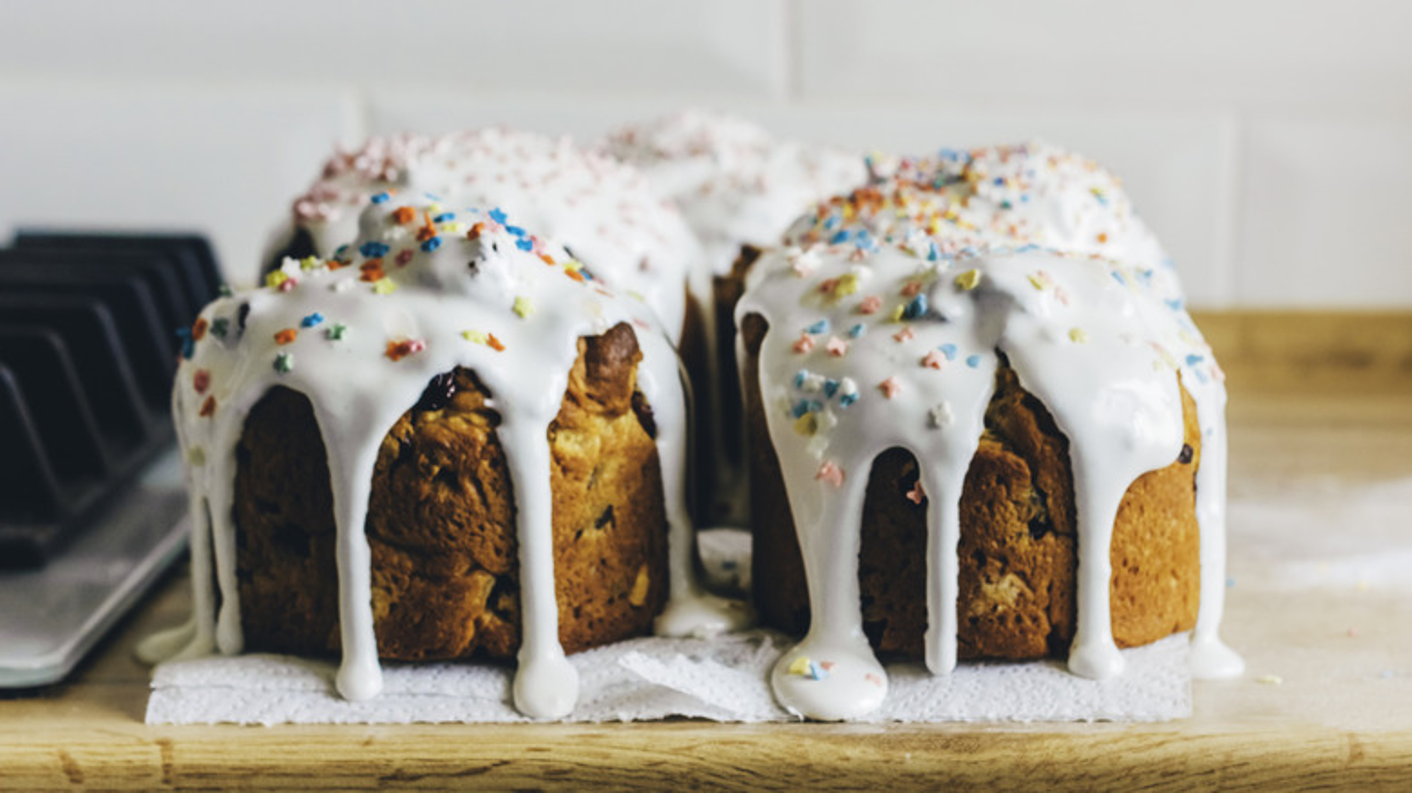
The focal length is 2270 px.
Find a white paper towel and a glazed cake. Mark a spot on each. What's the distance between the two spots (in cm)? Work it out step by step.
White paper towel: at (668, 683), depth ~ 48.7 cm
Glazed cake: at (437, 458), depth ~ 48.7 cm
Gap across the image ~ 6.9 cm
Depth gap = 48.7 - 48.7 = 0.0 cm
Straight-line distance = sqrt(gap across the image**2 + depth gap**2) = sqrt(6.9**2 + 0.0**2) = 6.9 cm
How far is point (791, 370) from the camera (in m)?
0.503
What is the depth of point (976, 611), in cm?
49.5
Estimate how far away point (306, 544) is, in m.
0.504
